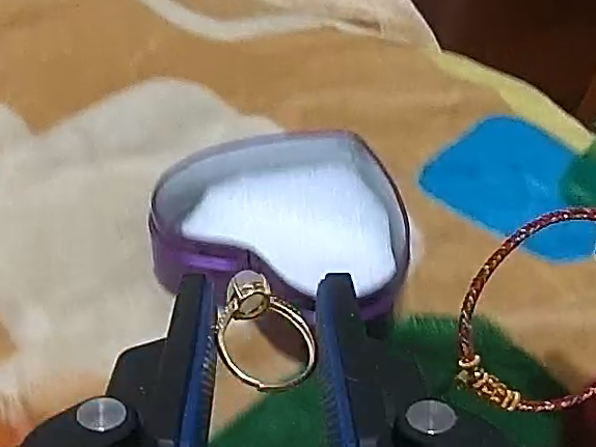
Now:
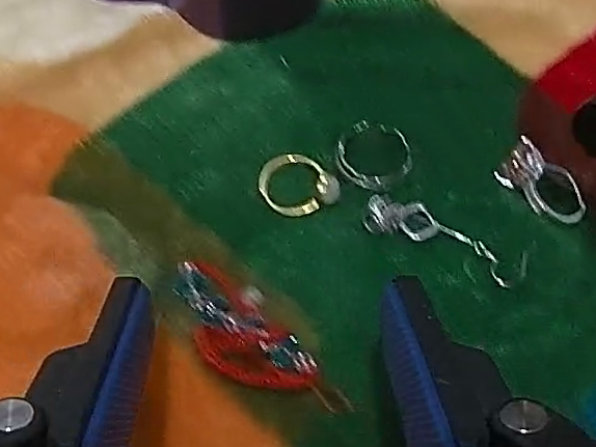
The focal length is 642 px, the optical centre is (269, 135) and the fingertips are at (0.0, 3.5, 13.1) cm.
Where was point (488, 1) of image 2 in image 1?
[547, 318]
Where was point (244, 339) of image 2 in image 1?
out of view
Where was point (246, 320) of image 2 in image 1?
out of view
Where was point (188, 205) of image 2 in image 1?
out of view
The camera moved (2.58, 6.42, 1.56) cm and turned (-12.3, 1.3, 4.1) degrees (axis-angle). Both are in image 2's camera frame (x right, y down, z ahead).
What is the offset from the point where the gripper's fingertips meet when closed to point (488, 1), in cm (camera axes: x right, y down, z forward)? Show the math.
Match in image 1: (547, 318)
Lens distortion: too large to triangulate
Estimated depth ≈ 22.6 cm
Right of the camera ≈ 8.2 cm
Down from the camera ≈ -5.0 cm
From the fingertips = (right, down, depth) - fingertips = (8.2, -5.0, 22.6) - (0.0, 3.5, 13.1) = (8.2, -8.5, 9.5) cm
Is that point where the fingertips would close? no
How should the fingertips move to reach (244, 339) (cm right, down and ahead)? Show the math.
Match in image 1: out of view, so can't triangulate
Estimated depth ≈ 14.4 cm
Right of the camera = (x - centre x) * depth / focal length = (244 - 269) * 14.4 / 642 = -0.6 cm
Down from the camera = (y - centre y) * depth / focal length = (339 - 135) * 14.4 / 642 = 4.6 cm
From the fingertips = (right, down, depth) - fingertips = (-0.6, 4.6, 14.4) - (0.0, 3.5, 13.1) = (-0.6, 1.1, 1.3) cm
Is that point where the fingertips would close? maybe
